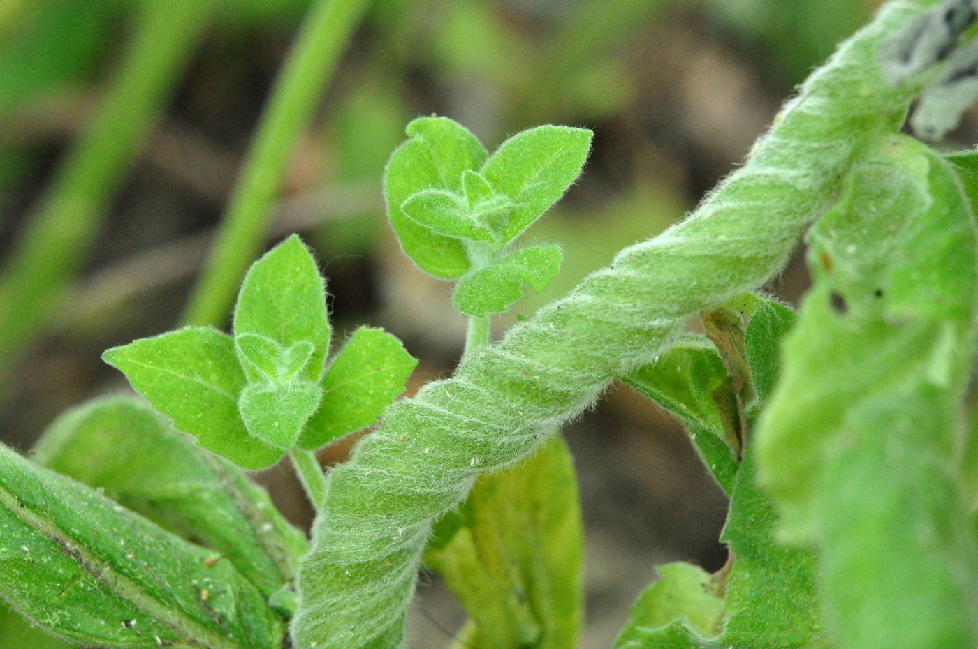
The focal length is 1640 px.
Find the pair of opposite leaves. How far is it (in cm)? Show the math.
Location: (267, 368)
Opposite edges: (132, 382), (413, 359)
Size in pixels = √((413 - 132)² + (382 - 359)²) = 282 px
Actual size ≈ 2.7 cm
Distance from the camera = focal length · actual size / size in pixels = 1640 · 2.7 / 282 = 15.7 cm
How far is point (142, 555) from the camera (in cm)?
16.1
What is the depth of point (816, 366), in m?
0.126
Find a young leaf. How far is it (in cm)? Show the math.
Location: (173, 486)
Opposite edges: (59, 419), (296, 559)
Size in pixels = √((296 - 59)² + (559 - 419)²) = 275 px
Actual size ≈ 3.1 cm
Distance from the camera = focal length · actual size / size in pixels = 1640 · 3.1 / 275 = 18.5 cm
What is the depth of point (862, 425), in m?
0.120
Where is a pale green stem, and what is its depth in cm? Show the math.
Location: (484, 322)
Opposite edges: (473, 351), (480, 241)
Size in pixels = √((480 - 473)² + (351 - 241)²) = 110 px
Actual size ≈ 1.1 cm
Distance from the camera = focal length · actual size / size in pixels = 1640 · 1.1 / 110 = 16.4 cm
